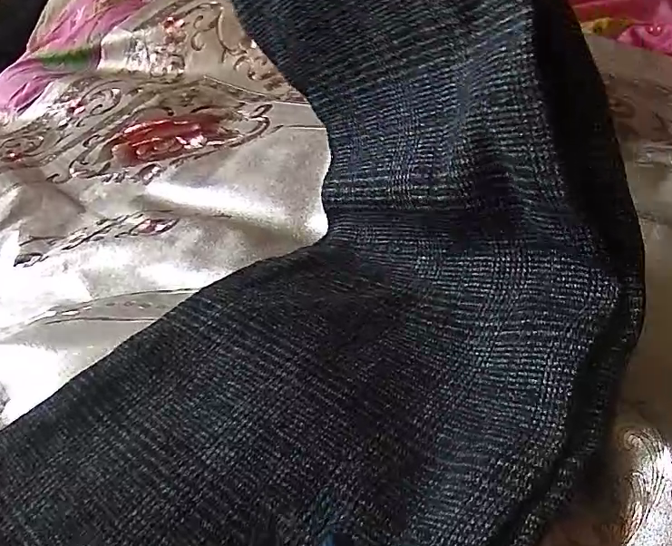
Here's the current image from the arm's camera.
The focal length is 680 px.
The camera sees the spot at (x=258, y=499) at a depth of 179 mm.
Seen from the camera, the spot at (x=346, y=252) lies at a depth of 277 mm.
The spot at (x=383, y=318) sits 234 mm from the camera.
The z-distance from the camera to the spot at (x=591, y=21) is 514 mm.
